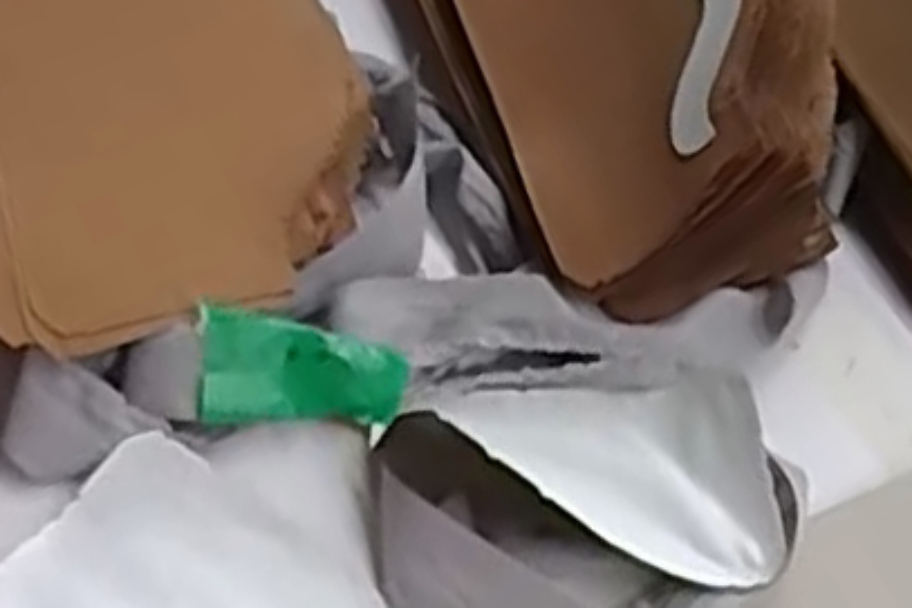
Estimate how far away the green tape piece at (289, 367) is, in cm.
42.7
